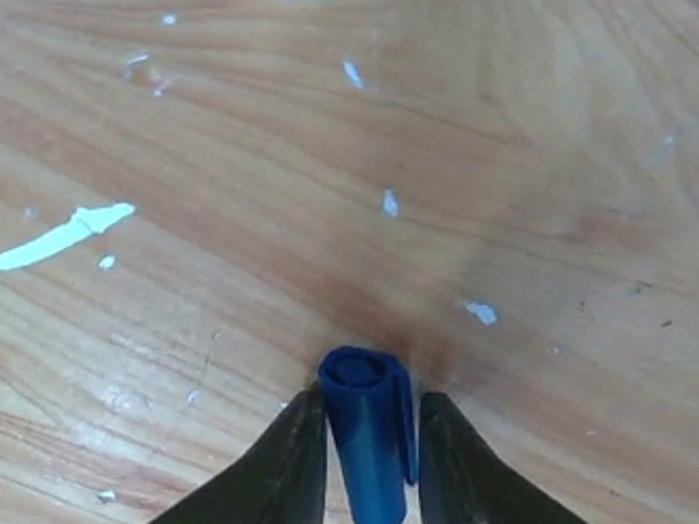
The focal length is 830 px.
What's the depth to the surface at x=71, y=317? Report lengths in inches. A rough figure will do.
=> 5 inches
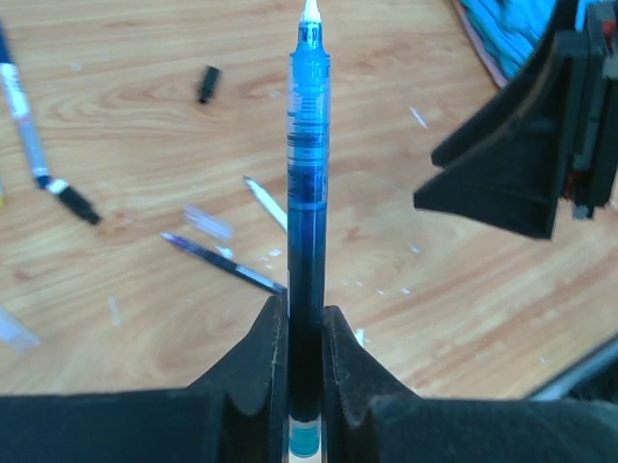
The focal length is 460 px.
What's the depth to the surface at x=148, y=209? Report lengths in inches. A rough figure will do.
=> 14 inches
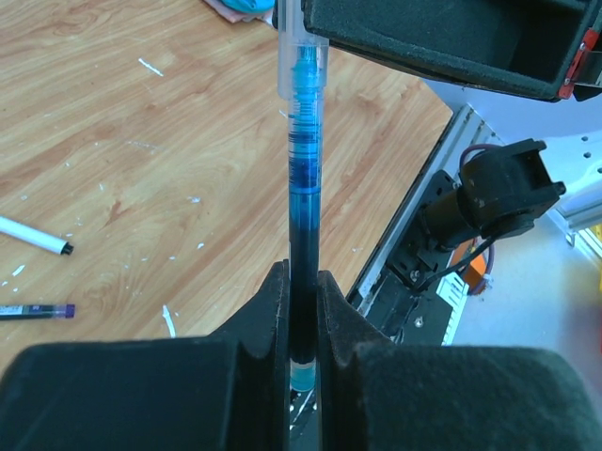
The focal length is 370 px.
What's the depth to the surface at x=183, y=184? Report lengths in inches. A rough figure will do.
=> 13 inches
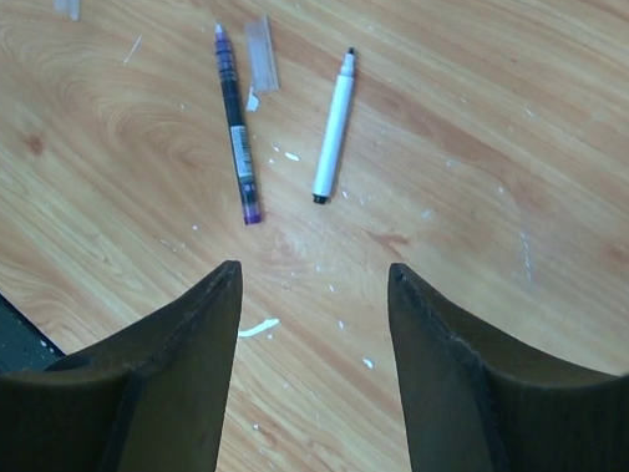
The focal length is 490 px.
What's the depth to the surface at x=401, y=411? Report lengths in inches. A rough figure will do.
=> 11 inches
